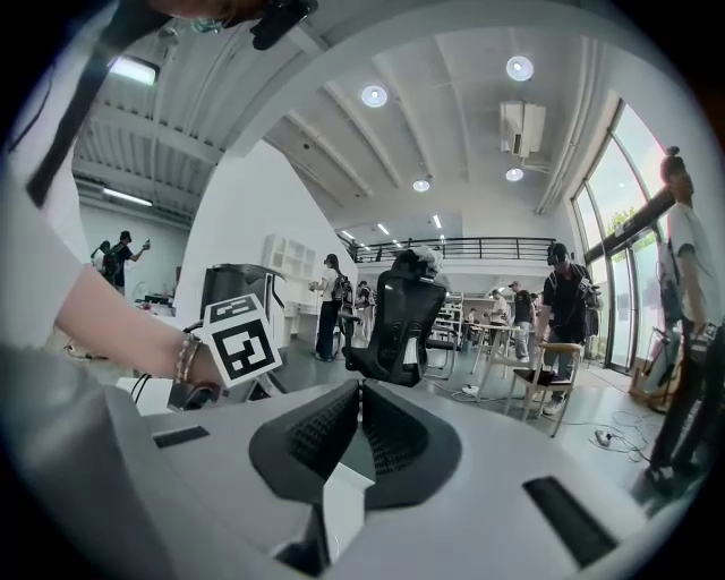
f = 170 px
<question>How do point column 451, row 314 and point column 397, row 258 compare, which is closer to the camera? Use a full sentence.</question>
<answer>Of the two, point column 451, row 314 and point column 397, row 258, the one nearest the camera is point column 397, row 258.</answer>
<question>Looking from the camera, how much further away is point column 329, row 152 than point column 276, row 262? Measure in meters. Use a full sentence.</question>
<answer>Subtracting the depth of point column 276, row 262 from that of point column 329, row 152 gives 1.78 m.</answer>
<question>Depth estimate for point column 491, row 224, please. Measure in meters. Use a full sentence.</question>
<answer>From the viewpoint of this photo, point column 491, row 224 is 4.82 m away.</answer>
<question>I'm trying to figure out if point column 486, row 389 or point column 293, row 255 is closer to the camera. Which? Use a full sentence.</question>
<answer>Between point column 486, row 389 and point column 293, row 255, the one more in the foreground is point column 486, row 389.</answer>
